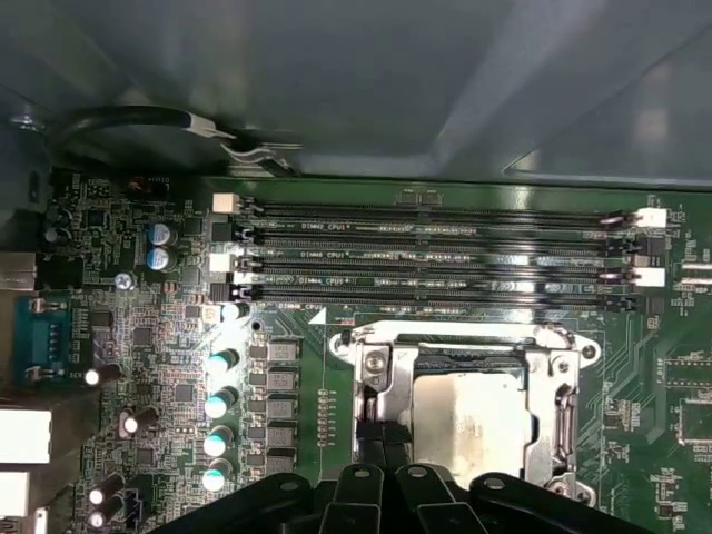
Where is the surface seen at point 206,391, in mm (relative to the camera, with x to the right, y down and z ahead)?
(-56, 45, 167)

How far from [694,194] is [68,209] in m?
0.244

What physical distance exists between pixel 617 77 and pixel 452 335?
0.103m

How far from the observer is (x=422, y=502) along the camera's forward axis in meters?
0.099

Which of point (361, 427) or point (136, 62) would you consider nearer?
point (136, 62)

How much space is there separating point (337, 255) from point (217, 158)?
0.179 feet

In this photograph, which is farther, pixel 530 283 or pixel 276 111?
pixel 530 283

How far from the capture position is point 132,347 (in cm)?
16.7

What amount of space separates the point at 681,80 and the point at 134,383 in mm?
187

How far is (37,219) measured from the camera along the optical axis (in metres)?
0.161

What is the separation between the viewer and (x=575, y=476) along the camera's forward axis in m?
0.169

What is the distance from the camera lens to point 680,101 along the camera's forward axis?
95mm

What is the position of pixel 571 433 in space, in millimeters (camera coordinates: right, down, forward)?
(81, 60, 163)

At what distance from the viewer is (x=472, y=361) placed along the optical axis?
16.4 cm

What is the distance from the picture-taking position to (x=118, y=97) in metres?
0.106

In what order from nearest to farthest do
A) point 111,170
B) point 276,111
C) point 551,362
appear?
1. point 276,111
2. point 111,170
3. point 551,362

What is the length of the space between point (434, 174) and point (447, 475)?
0.338 ft

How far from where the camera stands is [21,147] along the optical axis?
0.118 metres

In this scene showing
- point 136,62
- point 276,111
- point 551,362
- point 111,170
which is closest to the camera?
point 136,62

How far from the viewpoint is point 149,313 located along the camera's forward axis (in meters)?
0.167

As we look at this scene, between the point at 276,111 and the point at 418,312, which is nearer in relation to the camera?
the point at 276,111

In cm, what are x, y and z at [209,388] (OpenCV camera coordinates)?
(-5.5, 4.4, 16.7)

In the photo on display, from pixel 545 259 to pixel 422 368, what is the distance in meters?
0.063
